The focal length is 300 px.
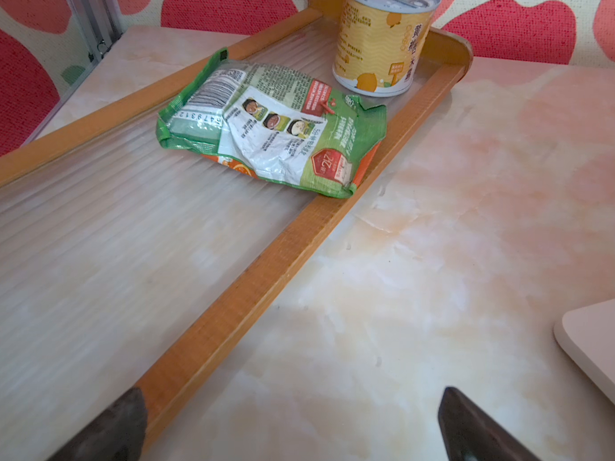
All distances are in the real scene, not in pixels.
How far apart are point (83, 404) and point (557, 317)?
0.819 ft

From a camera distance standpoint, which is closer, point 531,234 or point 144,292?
point 144,292

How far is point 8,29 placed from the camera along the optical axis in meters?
0.273

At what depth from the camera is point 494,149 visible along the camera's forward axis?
0.265 m

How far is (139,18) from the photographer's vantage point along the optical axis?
1.225 ft

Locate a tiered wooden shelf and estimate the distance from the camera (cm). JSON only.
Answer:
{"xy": [241, 289], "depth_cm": 14.8}

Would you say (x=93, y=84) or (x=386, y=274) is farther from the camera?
(x=93, y=84)

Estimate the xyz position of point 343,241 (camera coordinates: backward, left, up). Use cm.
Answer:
(-19.6, -2.3, -0.6)

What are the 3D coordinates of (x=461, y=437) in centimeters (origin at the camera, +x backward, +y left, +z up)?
(-8.6, -4.3, -5.4)

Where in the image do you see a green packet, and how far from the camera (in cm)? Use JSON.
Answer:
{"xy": [278, 122], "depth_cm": 20.5}

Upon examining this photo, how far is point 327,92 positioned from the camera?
23.1 cm

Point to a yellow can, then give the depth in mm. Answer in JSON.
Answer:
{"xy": [380, 35], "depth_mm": 231}

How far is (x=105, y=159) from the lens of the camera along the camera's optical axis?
0.208 m

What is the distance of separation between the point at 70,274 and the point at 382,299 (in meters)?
0.175

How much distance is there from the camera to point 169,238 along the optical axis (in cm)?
17.7

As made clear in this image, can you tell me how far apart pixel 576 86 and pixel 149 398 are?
1.547ft

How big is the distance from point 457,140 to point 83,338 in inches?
11.72

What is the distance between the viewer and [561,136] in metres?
0.285

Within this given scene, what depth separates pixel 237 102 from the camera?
0.206 m

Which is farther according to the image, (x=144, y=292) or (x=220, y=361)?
(x=144, y=292)
